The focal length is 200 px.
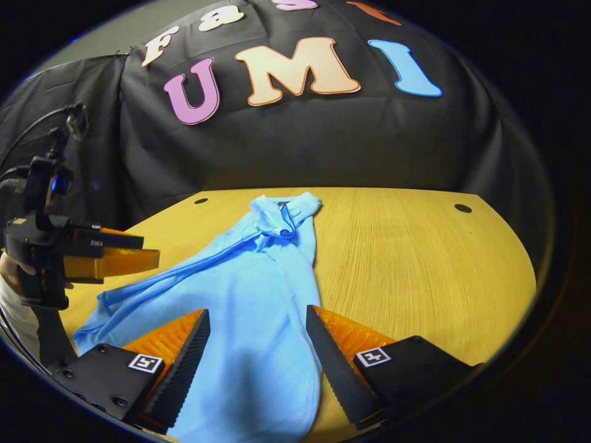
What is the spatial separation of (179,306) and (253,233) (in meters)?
0.171

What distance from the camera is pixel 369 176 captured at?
0.579 metres

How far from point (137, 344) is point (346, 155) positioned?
0.637m

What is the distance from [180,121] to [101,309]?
766mm

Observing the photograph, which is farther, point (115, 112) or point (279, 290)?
point (115, 112)

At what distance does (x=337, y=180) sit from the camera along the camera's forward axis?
616 millimetres

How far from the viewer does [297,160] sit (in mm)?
611

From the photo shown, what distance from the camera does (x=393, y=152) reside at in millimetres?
515

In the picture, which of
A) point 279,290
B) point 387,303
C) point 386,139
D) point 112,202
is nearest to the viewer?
point 387,303

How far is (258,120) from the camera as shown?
554 mm

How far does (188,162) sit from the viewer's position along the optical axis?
0.681 metres

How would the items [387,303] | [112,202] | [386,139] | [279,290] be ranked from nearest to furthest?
[387,303] < [279,290] < [386,139] < [112,202]

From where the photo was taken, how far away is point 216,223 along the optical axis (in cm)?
45.8

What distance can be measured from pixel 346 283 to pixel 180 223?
1.480 ft

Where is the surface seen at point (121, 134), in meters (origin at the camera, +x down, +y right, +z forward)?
(-0.537, -0.851, 0.608)

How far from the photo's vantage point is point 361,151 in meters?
0.542

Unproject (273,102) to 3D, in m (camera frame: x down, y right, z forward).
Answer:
(-0.425, -0.046, 0.511)

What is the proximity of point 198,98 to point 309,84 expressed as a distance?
0.406m

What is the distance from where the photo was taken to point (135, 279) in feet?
0.851

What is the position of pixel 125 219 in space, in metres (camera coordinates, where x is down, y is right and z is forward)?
(-0.020, -0.835, 0.708)

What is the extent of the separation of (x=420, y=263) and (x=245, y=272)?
0.859ft

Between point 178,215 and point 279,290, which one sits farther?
point 178,215

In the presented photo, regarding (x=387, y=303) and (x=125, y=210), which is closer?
(x=387, y=303)
